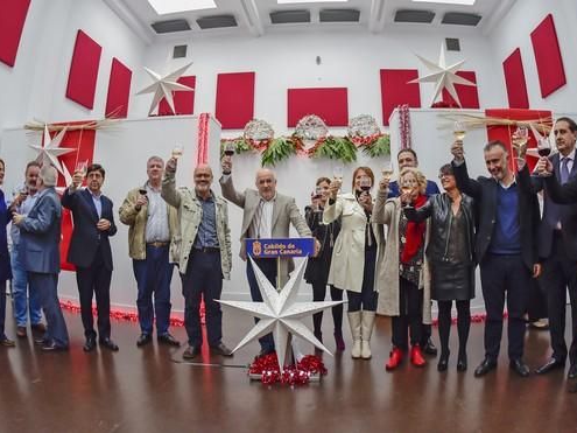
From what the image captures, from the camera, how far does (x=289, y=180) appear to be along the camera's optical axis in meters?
6.26

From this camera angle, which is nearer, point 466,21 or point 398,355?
point 398,355

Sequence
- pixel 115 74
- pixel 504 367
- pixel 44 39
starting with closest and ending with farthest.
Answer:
pixel 504 367 → pixel 44 39 → pixel 115 74

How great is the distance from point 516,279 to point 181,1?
8317mm

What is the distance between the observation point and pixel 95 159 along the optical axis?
16.4 ft

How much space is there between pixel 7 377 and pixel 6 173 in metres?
3.94

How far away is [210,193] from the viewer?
3.16 metres

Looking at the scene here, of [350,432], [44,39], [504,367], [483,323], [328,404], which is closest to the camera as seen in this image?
[350,432]

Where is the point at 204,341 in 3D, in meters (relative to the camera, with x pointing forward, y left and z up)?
(3.58, 0.75, -1.12)

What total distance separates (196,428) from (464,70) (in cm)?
895

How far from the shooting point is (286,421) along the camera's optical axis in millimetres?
1944

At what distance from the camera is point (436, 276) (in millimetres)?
2635

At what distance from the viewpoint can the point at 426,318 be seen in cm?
269

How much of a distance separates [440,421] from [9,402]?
2293mm

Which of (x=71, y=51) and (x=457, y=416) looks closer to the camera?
(x=457, y=416)

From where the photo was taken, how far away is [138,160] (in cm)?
479

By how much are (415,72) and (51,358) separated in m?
8.15

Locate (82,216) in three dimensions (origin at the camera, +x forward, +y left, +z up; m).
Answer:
(3.27, 1.67, 0.00)

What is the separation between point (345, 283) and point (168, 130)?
2.97 meters

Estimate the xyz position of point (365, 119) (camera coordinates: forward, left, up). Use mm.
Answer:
(6458, -1269, 1589)

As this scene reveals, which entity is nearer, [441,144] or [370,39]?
[441,144]

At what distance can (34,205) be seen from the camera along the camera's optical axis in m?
3.21

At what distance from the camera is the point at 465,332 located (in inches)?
105
